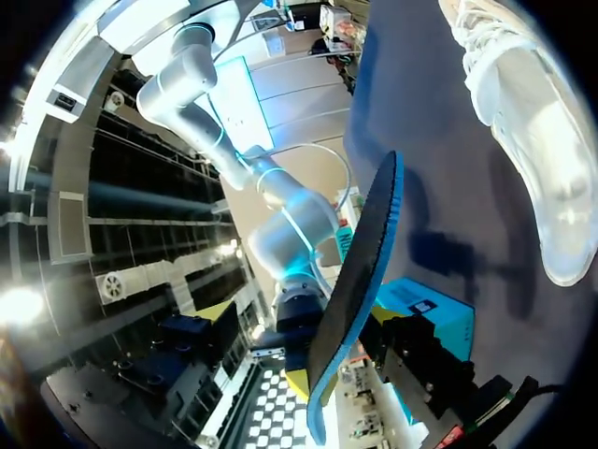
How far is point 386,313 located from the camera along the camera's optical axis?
0.087m

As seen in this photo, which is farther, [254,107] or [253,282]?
[253,282]

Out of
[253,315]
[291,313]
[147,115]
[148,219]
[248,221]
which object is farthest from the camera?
[253,315]

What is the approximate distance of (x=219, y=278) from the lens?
23.109 feet

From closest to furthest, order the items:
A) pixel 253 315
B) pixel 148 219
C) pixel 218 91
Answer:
pixel 218 91, pixel 148 219, pixel 253 315

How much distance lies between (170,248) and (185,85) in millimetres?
6179

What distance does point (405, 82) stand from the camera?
26.7 cm

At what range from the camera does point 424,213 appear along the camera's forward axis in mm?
390

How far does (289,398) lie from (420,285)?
26.333ft

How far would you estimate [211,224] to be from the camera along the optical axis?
23.777 ft

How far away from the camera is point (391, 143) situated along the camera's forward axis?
1.474 feet

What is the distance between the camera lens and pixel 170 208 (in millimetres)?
5370

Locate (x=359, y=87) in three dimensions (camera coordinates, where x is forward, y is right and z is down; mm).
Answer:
(483, 195, -446)

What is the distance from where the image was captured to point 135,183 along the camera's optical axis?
4.140 meters

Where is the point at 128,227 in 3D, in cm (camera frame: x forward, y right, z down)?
(383.3, -448.9, -4.2)

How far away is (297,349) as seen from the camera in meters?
0.195

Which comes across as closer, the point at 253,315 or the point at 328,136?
the point at 328,136

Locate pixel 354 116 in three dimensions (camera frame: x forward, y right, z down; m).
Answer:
(0.633, 0.215, -0.423)

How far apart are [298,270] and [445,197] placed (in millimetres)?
330

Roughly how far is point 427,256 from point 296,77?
2610mm

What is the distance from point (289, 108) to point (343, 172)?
103.4 centimetres

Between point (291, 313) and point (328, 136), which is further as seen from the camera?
point (328, 136)

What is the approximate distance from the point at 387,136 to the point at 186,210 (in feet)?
22.831
